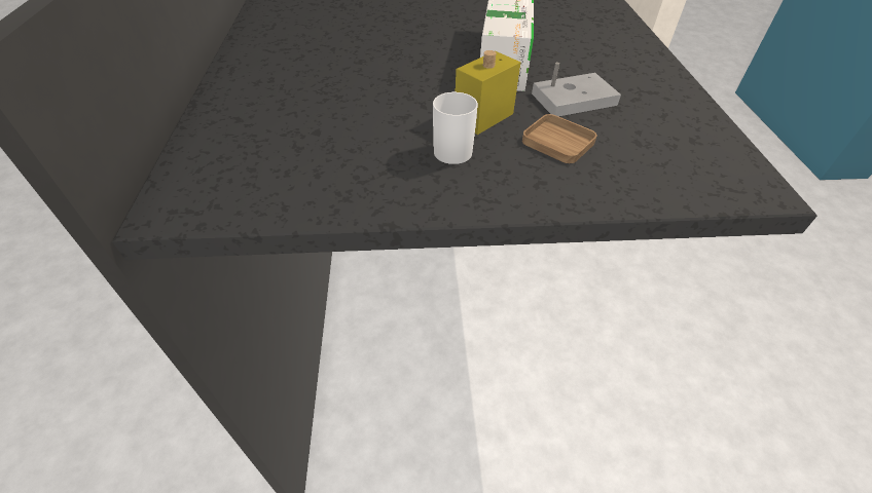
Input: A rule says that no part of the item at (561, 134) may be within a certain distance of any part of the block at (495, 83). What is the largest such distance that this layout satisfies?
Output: 39 millimetres
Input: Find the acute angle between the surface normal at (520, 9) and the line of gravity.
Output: 0°
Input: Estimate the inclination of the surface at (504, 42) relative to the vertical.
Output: 0°
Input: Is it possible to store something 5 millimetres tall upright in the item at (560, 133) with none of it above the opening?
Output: yep
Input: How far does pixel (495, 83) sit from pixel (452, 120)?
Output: 91 millimetres
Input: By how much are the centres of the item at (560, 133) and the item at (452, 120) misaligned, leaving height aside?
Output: 129 millimetres
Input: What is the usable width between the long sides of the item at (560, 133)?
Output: 61 millimetres
